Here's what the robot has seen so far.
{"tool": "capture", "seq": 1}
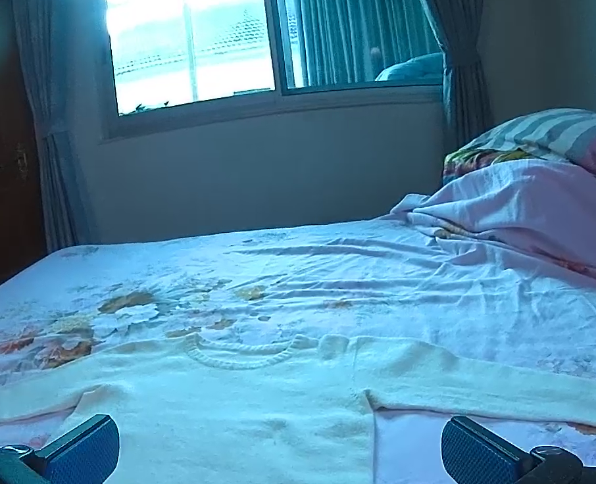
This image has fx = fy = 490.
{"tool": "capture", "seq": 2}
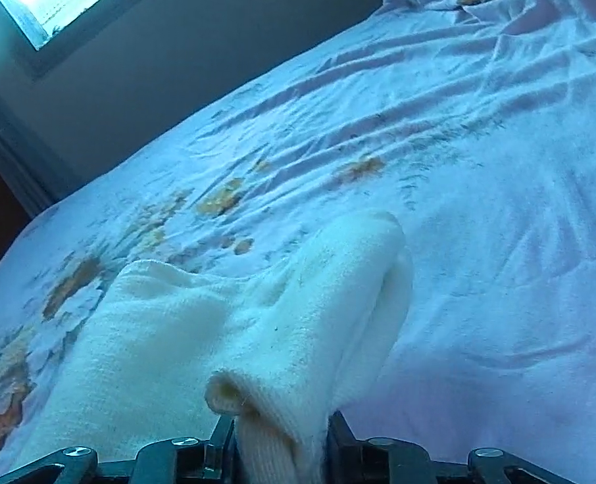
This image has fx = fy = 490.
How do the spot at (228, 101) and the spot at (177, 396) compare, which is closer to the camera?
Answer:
The spot at (177, 396) is nearer the lens.
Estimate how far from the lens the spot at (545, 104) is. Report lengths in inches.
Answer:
Roughly 14.8 in.
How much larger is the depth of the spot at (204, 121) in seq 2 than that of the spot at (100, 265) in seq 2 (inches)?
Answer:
Depth difference is 13.8 in.
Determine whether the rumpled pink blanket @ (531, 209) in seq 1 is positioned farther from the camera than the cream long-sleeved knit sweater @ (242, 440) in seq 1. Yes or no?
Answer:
yes
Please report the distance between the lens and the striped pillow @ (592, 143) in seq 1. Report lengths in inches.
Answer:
Somewhere near 37.5 in.
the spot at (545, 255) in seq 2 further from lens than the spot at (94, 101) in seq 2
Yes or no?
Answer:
no
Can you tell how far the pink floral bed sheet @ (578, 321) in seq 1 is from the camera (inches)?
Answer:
About 26.5 in.
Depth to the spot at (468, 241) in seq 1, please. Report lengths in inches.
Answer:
Somewhere near 41.0 in.
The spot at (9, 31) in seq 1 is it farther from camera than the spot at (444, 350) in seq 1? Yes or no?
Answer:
yes
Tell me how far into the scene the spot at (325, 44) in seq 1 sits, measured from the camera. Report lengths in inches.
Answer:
Maybe 91.1 in.
